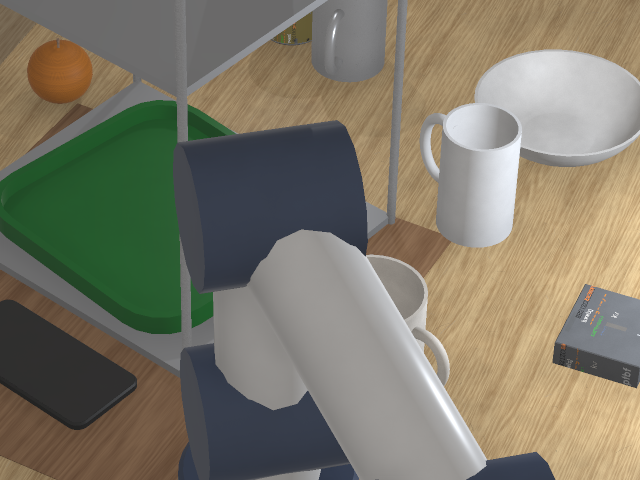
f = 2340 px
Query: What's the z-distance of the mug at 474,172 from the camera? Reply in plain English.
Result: About 2.05 m from the camera.
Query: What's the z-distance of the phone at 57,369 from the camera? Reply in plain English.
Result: About 1.96 m from the camera.
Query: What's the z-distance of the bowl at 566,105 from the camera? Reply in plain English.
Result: About 2.27 m from the camera.
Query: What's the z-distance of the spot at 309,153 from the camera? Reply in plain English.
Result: About 1.65 m from the camera.
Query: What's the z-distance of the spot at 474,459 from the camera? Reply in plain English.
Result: About 1.62 m from the camera.
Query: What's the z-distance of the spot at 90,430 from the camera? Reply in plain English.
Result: About 1.92 m from the camera.
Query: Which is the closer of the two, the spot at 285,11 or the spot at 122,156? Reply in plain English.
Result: Going with the spot at 285,11.
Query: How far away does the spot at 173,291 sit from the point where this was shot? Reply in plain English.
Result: Depth: 2.04 m.
